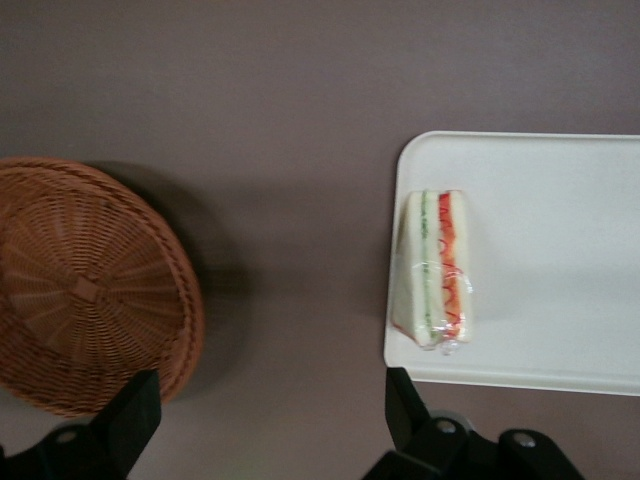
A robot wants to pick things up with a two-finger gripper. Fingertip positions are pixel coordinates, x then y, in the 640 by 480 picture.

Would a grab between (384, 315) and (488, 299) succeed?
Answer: Yes

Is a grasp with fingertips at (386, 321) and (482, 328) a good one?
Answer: Yes

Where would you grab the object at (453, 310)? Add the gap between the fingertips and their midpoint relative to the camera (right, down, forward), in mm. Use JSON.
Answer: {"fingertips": [[387, 292], [490, 303]], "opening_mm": 87, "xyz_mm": [99, 45, 333]}

